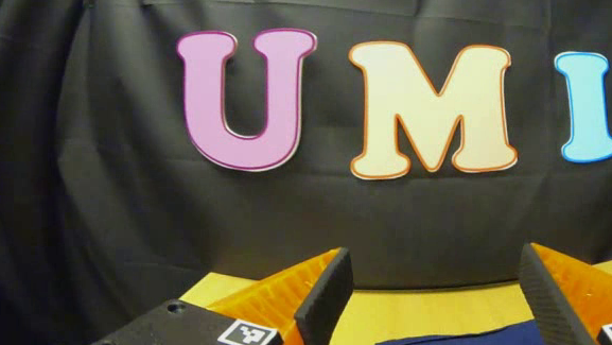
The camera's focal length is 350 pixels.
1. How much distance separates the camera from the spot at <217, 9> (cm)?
Roughly 45.2cm.
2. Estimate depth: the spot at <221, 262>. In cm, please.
Roughly 54.6cm.
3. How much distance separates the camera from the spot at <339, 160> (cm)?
Roughly 47.2cm.
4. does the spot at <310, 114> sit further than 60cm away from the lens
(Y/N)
N.
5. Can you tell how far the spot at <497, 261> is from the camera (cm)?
Roughly 47.9cm.
